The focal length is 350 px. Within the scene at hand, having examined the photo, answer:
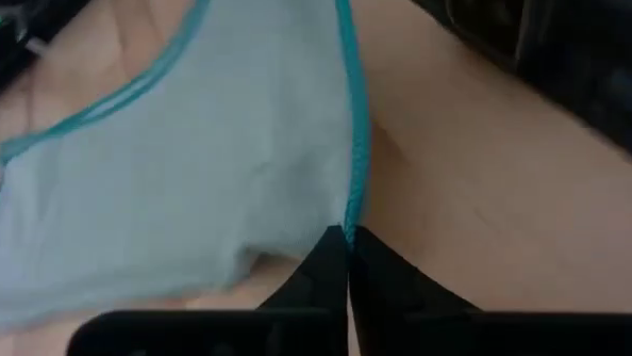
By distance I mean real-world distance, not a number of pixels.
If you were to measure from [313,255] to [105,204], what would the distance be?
0.740ft

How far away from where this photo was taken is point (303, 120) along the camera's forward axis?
0.189 m

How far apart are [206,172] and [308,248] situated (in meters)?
0.092

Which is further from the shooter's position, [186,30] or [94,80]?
[94,80]

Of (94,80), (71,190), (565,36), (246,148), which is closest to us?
(565,36)

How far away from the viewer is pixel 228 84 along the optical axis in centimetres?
23.7

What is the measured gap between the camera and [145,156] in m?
0.249

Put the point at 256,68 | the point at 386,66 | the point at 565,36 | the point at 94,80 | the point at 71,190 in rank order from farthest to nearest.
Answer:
the point at 94,80, the point at 71,190, the point at 256,68, the point at 386,66, the point at 565,36

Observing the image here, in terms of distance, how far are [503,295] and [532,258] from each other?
17mm

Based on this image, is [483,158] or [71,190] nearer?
[483,158]

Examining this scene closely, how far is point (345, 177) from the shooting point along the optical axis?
0.536 ft

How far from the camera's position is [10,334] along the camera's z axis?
23.9cm

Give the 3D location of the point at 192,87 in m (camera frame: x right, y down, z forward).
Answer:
(-0.091, -0.066, 0.256)

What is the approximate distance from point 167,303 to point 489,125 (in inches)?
7.26

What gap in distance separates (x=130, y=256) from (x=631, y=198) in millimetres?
248

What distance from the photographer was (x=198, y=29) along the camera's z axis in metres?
0.284

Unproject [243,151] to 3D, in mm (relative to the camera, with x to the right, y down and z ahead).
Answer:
(-43, -15, 204)

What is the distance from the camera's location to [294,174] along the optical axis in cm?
17.8

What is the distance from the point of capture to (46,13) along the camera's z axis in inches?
16.97

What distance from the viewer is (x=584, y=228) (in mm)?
115

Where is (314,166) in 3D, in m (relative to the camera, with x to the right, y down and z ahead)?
(-0.001, -0.006, 0.174)

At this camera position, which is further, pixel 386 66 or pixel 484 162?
pixel 386 66

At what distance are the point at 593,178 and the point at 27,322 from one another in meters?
0.335
